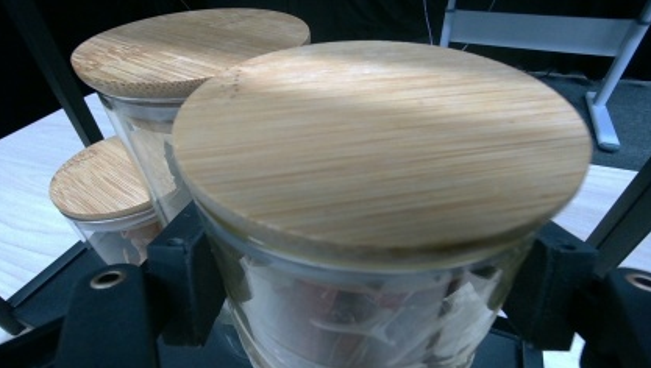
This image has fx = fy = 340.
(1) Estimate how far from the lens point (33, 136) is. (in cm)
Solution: 39.5
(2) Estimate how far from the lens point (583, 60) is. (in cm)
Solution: 177.8
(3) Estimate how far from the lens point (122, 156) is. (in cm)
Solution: 16.5
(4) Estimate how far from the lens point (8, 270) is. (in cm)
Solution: 24.6
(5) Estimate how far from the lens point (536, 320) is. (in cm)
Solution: 6.9
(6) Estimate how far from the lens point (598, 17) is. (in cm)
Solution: 148.2
